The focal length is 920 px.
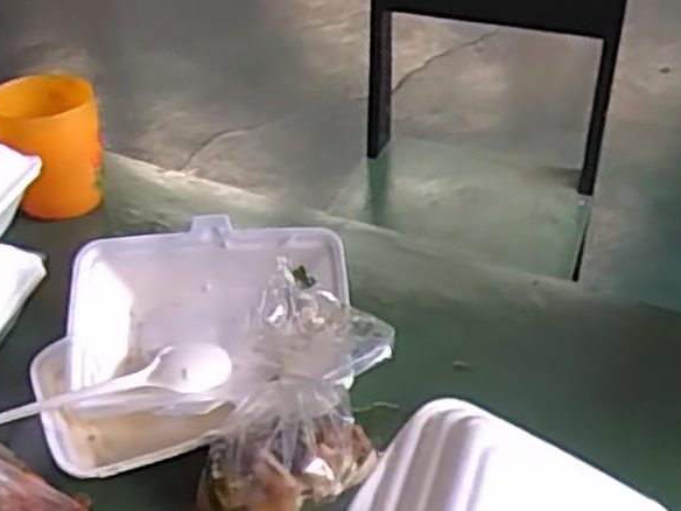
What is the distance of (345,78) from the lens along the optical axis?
95.98 inches

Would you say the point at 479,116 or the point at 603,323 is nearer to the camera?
the point at 603,323

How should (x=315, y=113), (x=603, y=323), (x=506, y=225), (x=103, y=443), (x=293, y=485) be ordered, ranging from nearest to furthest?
(x=293, y=485), (x=103, y=443), (x=603, y=323), (x=506, y=225), (x=315, y=113)

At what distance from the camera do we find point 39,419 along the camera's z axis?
0.559 m

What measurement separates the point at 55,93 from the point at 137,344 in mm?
263

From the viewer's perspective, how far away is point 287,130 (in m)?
2.226

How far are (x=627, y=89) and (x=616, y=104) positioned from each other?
147mm

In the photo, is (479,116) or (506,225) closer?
(506,225)

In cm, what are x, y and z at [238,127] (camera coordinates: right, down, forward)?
(-24.7, -31.0, 223.9)

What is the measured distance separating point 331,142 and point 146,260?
157.0 cm

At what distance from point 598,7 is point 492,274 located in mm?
531

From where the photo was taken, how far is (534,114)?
2246 mm

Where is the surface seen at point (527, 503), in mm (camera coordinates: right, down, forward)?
(66, 87, 320)

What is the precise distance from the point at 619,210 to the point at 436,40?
78.7 cm

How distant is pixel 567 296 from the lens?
696 mm

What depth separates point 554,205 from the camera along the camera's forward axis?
47.38 inches

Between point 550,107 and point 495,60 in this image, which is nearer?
point 550,107

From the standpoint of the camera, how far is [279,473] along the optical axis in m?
0.513

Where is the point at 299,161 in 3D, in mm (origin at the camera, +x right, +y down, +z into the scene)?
(-97, -220, 2158)

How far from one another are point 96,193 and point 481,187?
0.598 meters

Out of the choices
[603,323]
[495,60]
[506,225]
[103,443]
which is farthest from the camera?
[495,60]

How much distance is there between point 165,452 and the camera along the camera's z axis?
1.792 ft

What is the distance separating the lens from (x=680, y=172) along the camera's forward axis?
2.002 metres
